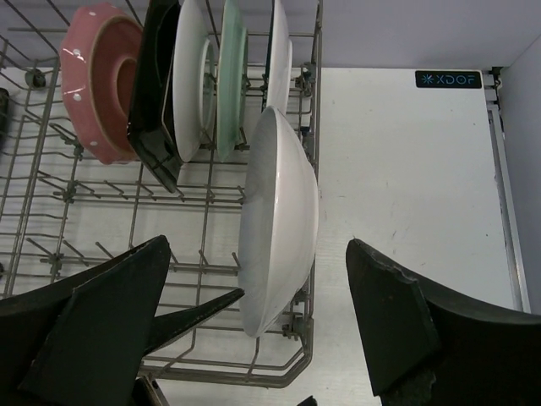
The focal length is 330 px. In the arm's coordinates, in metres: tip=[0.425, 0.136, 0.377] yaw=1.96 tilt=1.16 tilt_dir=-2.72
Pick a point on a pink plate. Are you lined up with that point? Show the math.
Pink plate: pixel (100, 46)
Spot straight below the gripper: (262, 254)
Offset right in the image ≈ -0.192 m
Offset up in the image ≈ 0.241 m
Image right, in the arm's axes = (cos(yaw), sin(yaw)) = (cos(1.96), sin(1.96)) = (-0.379, 0.925)
Image up, in the arm's axes = (-sin(yaw), cos(yaw)) = (-0.925, -0.379)
Move = offset right × image right + offset up × image up = -0.192 × (-0.379, 0.925) + 0.241 × (-0.925, -0.379) = (-0.150, -0.269) m
Goal = tip + move = (0.425, 0.136) + (-0.150, -0.269) = (0.275, -0.133) m
Distance to move = √((-0.150)² + (-0.269)²) = 0.308 m
Lined up (within 0.02 m)? 0.308 ≥ 0.02, so no
